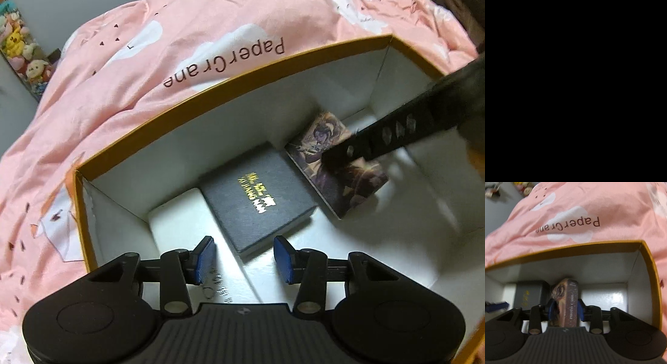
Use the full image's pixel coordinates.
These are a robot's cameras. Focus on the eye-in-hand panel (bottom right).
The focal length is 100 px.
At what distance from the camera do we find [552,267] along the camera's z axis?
141 mm

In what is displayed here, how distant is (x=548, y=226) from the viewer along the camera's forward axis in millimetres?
245

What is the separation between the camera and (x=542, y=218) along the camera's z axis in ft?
0.885

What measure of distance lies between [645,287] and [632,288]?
5.1cm

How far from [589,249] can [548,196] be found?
1.216 feet

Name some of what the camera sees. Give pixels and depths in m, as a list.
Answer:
- photo card box (571, 303): 0.130 m
- open storage box (651, 269): 0.075 m

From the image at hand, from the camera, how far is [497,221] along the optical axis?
1.008 meters

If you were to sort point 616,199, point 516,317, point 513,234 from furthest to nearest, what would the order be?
point 513,234, point 616,199, point 516,317

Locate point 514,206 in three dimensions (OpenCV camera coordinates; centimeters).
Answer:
(-96.1, -109.0, 122.9)

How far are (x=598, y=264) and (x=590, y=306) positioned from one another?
5.4cm

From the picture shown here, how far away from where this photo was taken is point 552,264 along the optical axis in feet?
0.443

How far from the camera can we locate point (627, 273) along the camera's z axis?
0.473 feet

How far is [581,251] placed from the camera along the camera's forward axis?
0.108 metres

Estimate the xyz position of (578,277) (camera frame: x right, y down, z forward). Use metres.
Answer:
(0.004, 0.007, 0.167)

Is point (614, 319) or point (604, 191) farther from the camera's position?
point (604, 191)

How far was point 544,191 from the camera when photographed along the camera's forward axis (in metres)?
0.388

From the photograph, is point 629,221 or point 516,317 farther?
point 629,221

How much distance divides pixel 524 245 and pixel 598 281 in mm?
236
